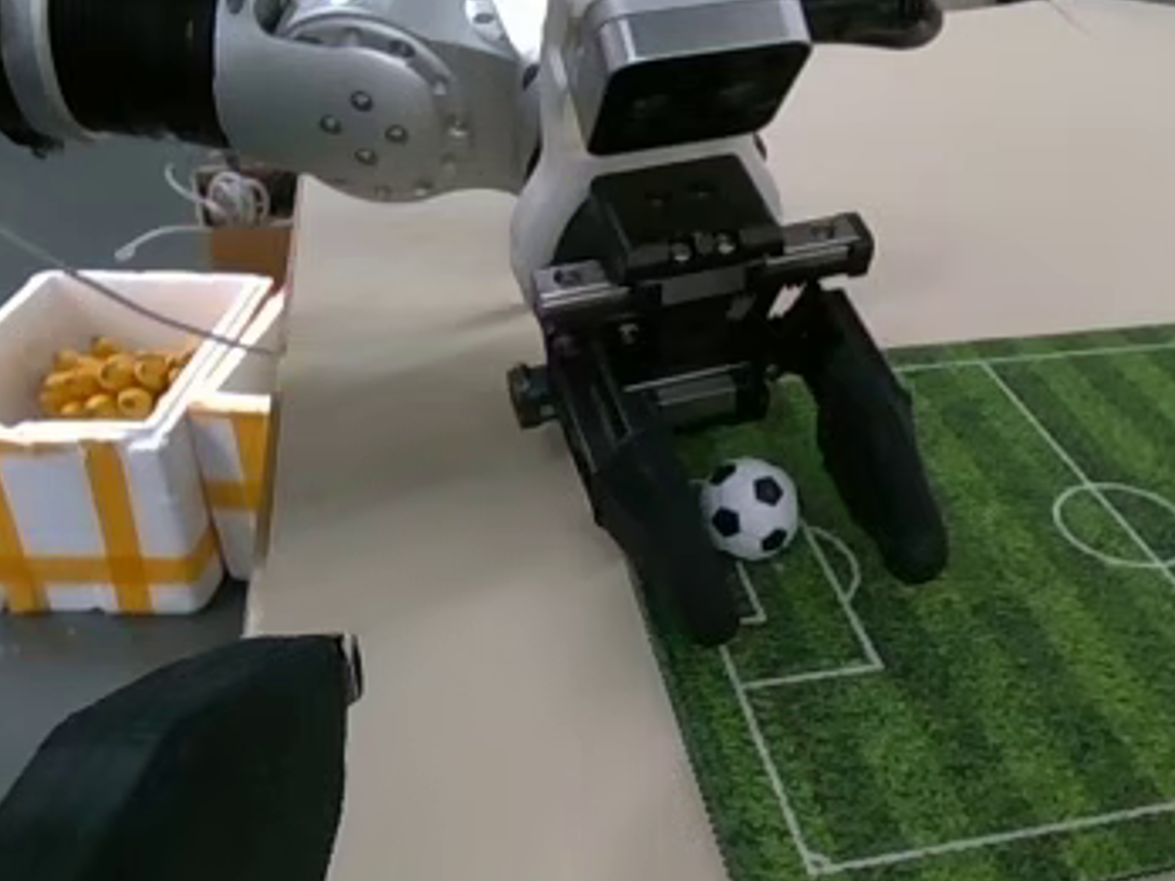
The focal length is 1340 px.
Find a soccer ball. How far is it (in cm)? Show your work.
Position in the image: (747, 497)
Edge pixels: (749, 460), (749, 558)
Size in the image = 558 − 460 = 98 px
Real size ≈ 2.2 cm
Distance = focal length × real size / size in the image = 1340 × 2.2 / 98 = 30.1 cm
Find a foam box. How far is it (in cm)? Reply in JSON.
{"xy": [25, 511], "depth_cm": 147.3}
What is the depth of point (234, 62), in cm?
33.3
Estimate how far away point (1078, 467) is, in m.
0.340
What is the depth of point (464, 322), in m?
0.399
